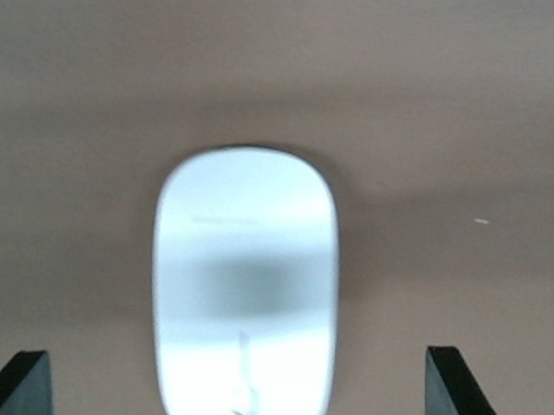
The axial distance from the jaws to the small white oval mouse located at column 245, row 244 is 4 cm.
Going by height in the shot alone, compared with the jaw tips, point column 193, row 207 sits higher.
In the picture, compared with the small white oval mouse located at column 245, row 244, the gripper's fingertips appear lower.
